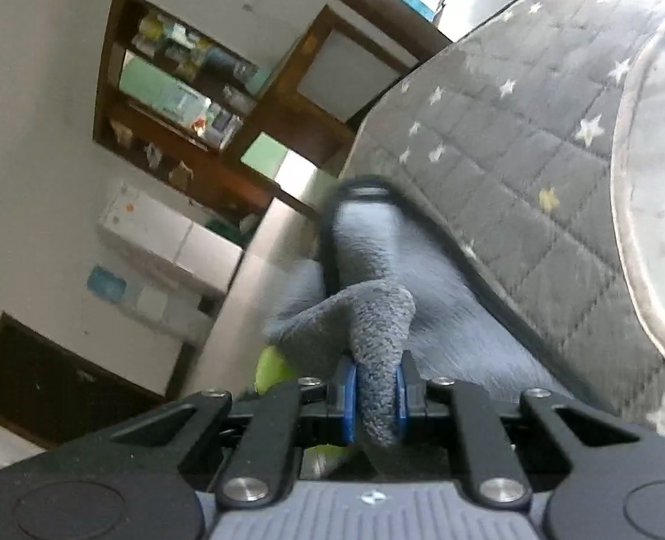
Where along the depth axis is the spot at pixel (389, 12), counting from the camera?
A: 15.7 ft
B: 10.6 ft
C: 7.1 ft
C
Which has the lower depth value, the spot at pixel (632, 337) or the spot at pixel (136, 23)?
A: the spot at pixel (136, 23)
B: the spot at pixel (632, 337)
B
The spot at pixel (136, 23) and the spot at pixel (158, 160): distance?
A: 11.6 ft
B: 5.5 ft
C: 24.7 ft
B
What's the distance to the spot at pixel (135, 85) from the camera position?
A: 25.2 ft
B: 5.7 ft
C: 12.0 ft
C
